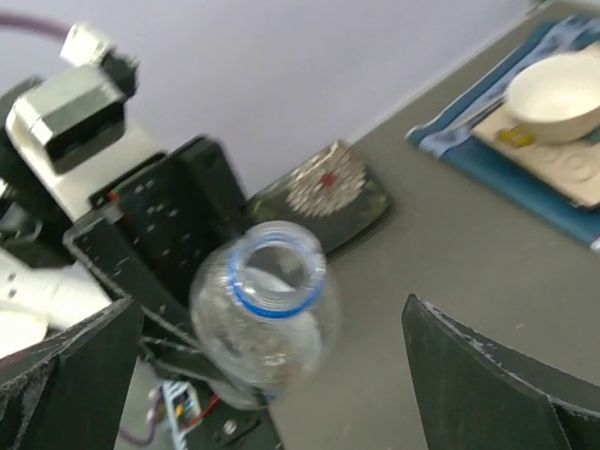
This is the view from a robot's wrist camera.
the surface at (404, 276)–the surface at (385, 94) distance: 38.6 cm
distance from camera to the surface at (174, 197): 25.3 cm
viewer distance to the surface at (385, 94): 84.4 cm
distance between the surface at (584, 178) and the surface at (77, 238): 54.3 cm
